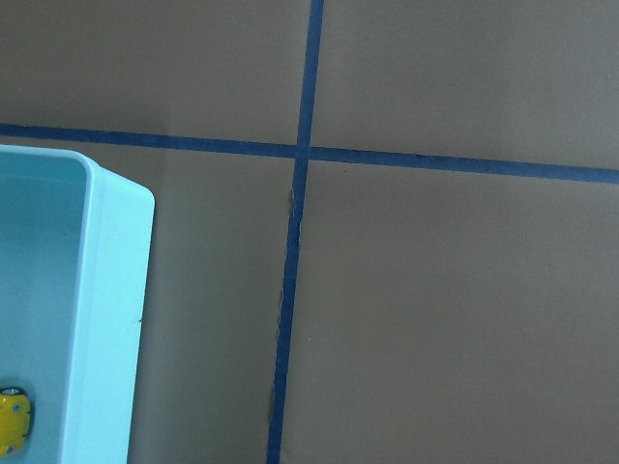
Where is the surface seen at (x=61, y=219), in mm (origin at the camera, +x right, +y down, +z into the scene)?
(-201, -9, 359)

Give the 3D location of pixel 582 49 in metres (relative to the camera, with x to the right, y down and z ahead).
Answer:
(0.204, -0.136, 0.334)

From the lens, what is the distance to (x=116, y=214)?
11.30 inches

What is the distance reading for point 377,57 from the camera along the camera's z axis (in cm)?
34.6

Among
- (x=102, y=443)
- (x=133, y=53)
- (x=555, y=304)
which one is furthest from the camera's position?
(x=133, y=53)

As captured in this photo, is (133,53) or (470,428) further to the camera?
(133,53)

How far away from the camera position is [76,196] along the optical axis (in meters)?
0.359

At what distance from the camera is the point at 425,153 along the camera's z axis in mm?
342

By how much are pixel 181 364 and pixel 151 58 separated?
0.247 m

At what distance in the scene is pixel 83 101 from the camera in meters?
0.365

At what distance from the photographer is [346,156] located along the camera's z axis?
1.137 ft

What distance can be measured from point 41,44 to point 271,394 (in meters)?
0.342

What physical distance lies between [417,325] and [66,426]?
0.239 metres

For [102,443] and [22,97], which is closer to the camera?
[102,443]

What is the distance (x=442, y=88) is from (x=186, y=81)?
7.92 inches

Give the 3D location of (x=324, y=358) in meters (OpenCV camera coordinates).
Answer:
(0.011, 0.099, 0.345)

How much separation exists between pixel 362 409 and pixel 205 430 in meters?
0.124

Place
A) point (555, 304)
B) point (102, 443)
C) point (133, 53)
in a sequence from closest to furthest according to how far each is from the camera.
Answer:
point (102, 443), point (555, 304), point (133, 53)

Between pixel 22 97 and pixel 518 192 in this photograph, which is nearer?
pixel 518 192

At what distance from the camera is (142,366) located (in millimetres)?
356

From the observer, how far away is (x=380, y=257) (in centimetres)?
34.3

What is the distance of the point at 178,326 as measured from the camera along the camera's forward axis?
1.163ft

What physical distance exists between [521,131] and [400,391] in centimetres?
21.7
